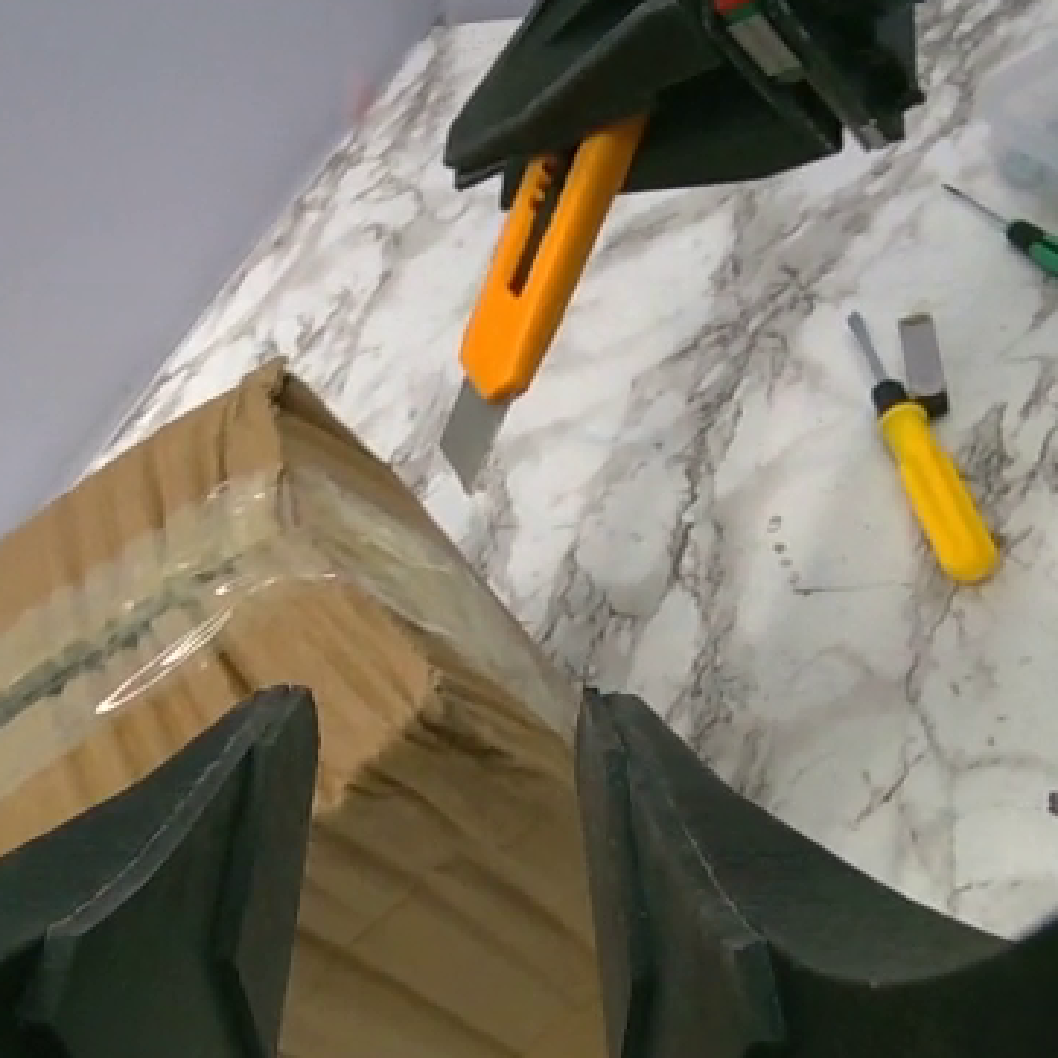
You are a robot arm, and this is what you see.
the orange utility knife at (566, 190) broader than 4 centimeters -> No.
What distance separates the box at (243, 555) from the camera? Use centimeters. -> 26.2 centimeters.
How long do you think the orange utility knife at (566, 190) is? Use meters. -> 0.085 meters.
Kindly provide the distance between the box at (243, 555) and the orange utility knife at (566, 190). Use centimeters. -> 11.7 centimeters.
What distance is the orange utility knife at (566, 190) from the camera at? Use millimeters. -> 277 millimeters.
